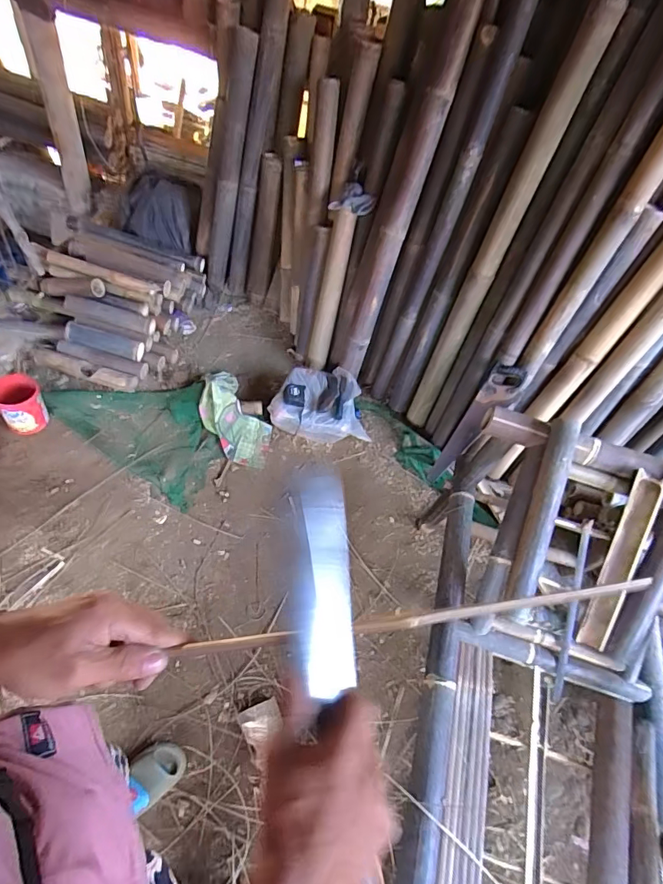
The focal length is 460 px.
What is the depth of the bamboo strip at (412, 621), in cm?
36.4
